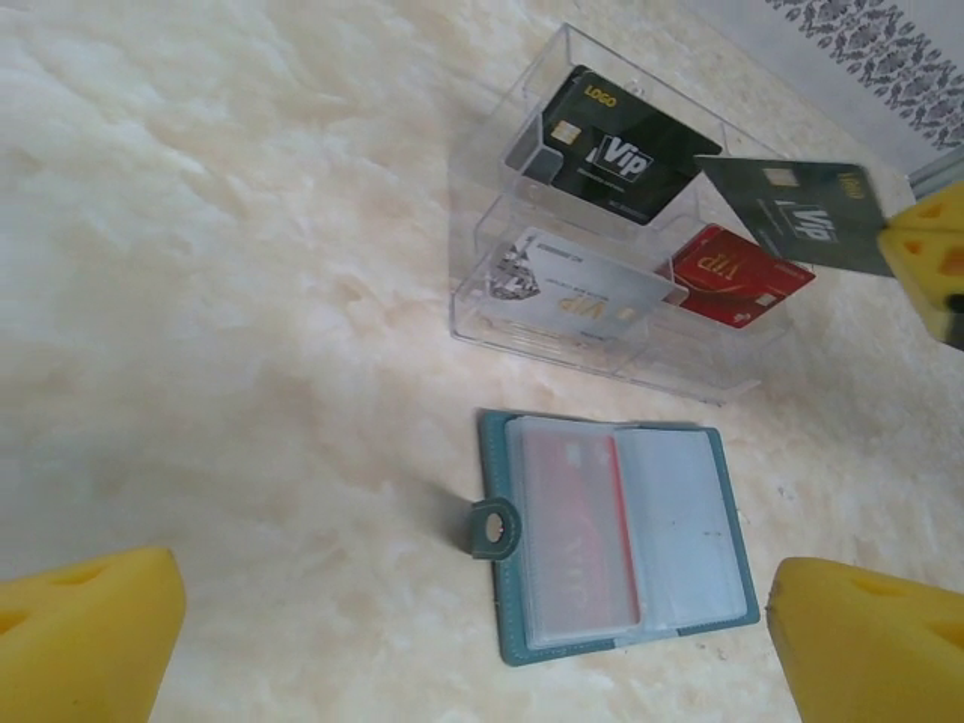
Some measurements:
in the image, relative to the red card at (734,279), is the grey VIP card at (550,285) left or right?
Left
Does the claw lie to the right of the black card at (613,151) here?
Nope
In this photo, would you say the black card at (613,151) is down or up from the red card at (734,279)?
Up
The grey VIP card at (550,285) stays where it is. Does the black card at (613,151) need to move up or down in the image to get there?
Down
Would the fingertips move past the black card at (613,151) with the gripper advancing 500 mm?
Yep
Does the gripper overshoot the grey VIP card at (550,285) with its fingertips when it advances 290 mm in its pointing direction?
Yep
